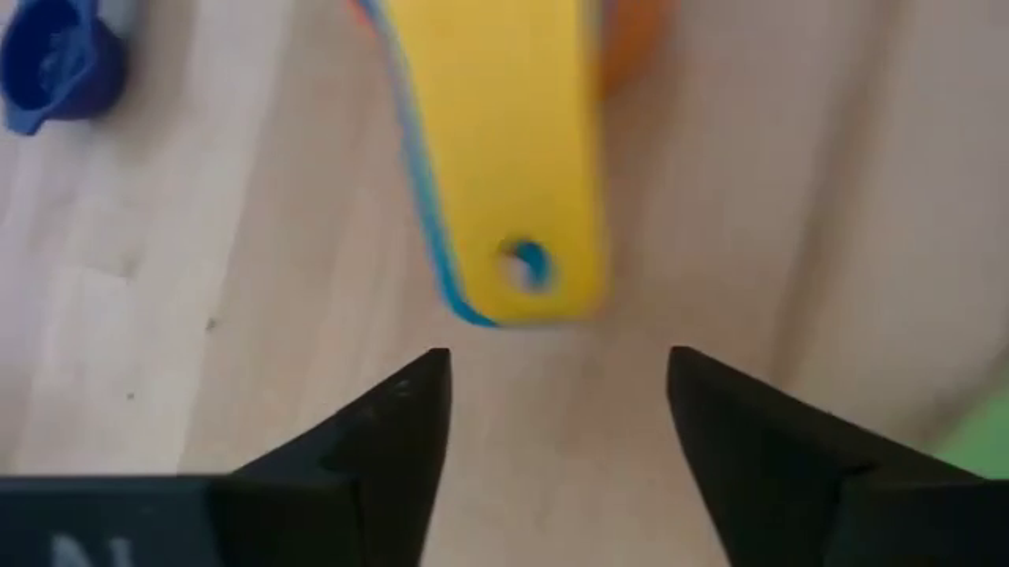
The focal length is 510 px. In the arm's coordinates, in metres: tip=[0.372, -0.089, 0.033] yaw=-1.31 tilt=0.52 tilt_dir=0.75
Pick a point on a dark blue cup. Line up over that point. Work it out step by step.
Dark blue cup: at (60, 49)
Spot straight below the gripper: (581, 368)
Offset right in the picture: about -0.213 m
Offset up in the picture: about 0.130 m
Picture right, in the arm's axes = (cos(yaw), sin(yaw)) = (cos(-1.31), sin(-1.31)) = (0.258, -0.966)
Picture up, in the arm's axes = (-sin(yaw), cos(yaw)) = (0.966, 0.258)
Move = offset right * picture right + offset up * picture up = -0.213 * (0.258, -0.966) + 0.130 * (0.966, 0.258) = (0.071, 0.239) m
New position = tip + move = (0.372, -0.089) + (0.071, 0.239) = (0.443, 0.150) m
Distance to move = sqrt(0.071^2 + 0.239^2) = 0.249 m
Lined up before the move (within 0.02 m)? 0.249 >= 0.02, so no
